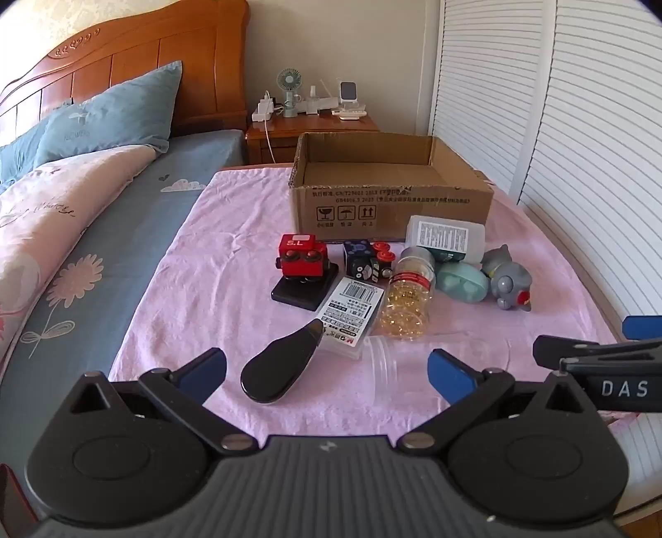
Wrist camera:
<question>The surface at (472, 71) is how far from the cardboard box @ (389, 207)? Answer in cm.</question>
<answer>around 94.4 centimetres</answer>
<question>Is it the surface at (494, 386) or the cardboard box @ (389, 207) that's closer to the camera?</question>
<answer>the surface at (494, 386)</answer>
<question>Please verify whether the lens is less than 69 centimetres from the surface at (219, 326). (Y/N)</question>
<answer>Y</answer>
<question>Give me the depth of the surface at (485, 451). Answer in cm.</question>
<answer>around 5.1 centimetres</answer>
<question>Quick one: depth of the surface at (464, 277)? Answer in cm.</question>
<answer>around 30.1 centimetres</answer>
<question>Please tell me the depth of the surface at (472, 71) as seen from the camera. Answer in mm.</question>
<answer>around 841 millimetres</answer>
